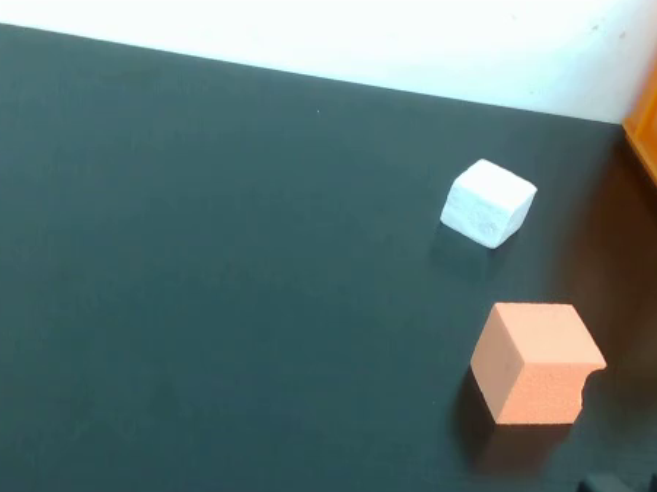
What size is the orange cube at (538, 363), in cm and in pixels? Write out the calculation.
True size: about 5.6 cm
Endpoints: (472, 363), (605, 363)
Size in pixels = 605 - 472 = 133 px
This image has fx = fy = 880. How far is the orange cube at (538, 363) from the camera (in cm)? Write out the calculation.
Depth = focal length * true size / size in pixels = 880 * 5.6 / 133 = 37.1 cm
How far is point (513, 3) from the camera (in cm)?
56.8
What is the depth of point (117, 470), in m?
0.32
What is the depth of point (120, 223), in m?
0.43
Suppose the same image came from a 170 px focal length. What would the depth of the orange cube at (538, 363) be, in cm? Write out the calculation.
Depth = focal length * true size / size in pixels = 170 * 5.6 / 133 = 7.2 cm
